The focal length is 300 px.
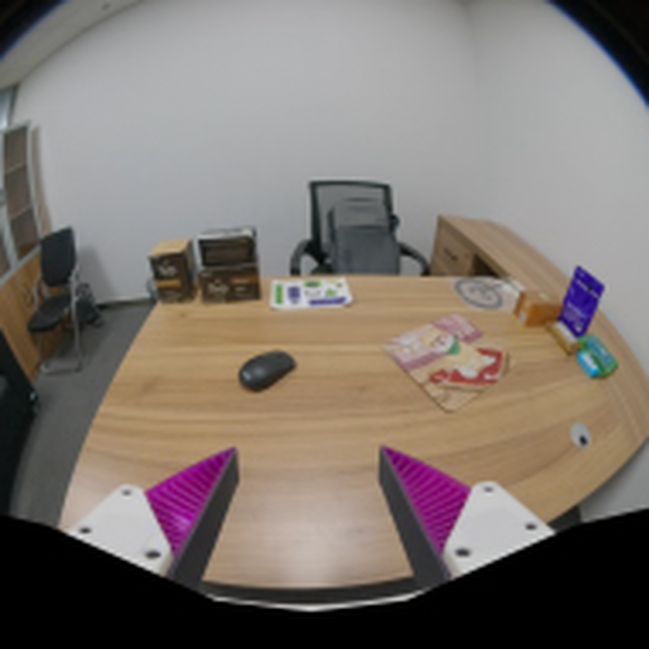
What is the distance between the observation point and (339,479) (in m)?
0.37

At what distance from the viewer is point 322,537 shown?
302mm

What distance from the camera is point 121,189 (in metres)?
1.49

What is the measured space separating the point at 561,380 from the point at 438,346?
340 mm

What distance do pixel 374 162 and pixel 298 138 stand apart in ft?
1.55

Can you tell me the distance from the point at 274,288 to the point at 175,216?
137.9 centimetres

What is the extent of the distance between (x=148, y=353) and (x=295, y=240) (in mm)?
1477

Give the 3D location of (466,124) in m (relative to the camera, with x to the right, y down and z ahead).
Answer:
(0.935, -1.313, 1.438)

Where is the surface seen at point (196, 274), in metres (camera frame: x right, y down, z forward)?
(-0.352, -0.141, 0.769)

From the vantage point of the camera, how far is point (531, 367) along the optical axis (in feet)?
1.84

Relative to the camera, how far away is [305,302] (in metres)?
0.72

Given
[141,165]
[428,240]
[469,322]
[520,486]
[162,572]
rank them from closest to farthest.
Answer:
[162,572]
[520,486]
[469,322]
[141,165]
[428,240]

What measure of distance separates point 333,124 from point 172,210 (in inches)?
44.52

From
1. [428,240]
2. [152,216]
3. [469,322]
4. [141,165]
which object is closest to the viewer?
[469,322]

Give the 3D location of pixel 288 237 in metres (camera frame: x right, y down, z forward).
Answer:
(-0.227, -0.565, 1.871)

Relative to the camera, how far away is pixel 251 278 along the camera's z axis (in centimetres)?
69.1

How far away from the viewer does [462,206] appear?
1788 millimetres

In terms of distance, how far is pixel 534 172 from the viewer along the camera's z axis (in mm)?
1125

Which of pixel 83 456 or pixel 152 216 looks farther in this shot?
pixel 152 216

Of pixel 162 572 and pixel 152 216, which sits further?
pixel 152 216

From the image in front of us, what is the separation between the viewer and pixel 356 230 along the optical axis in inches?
52.44

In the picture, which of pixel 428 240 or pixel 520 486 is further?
pixel 428 240

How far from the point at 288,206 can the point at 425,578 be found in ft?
6.21
